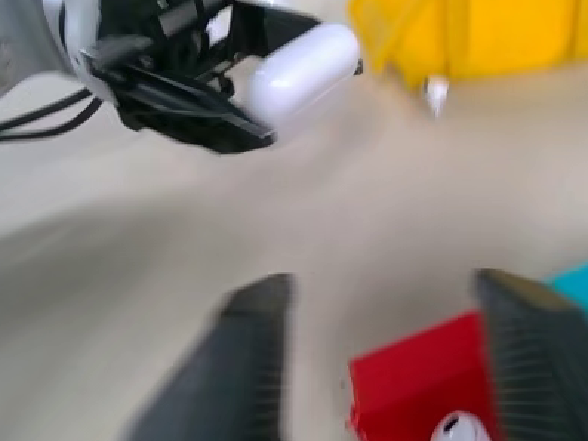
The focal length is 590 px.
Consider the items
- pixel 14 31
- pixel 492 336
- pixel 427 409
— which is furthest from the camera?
pixel 14 31

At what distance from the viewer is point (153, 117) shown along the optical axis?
0.257 m

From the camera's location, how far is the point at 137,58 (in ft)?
0.830

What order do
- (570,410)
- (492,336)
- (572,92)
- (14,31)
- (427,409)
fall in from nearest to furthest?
(570,410) < (492,336) < (427,409) < (14,31) < (572,92)

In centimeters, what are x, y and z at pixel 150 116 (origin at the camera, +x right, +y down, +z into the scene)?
(-6.1, -4.4, 25.7)

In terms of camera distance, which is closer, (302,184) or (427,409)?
(427,409)

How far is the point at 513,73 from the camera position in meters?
0.400

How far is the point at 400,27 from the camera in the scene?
1.208ft

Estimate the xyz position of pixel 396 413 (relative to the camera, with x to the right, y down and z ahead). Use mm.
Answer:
(37, 70, 206)

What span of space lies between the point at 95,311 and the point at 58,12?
0.453ft

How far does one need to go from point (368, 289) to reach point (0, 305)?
0.609ft

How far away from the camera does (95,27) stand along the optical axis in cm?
25.6

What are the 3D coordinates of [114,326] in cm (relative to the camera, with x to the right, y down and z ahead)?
(-8.2, 4.9, 27.5)

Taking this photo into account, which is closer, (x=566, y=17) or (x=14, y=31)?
(x=14, y=31)

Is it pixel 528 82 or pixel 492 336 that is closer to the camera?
pixel 492 336

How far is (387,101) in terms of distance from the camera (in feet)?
1.318

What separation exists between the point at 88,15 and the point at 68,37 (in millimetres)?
24

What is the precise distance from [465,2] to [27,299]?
30.6cm

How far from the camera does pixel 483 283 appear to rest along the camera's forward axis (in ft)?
0.296

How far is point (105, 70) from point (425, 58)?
0.713 ft

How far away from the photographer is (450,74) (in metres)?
0.393

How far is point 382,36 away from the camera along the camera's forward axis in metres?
0.390

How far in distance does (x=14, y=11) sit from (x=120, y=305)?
0.144 m
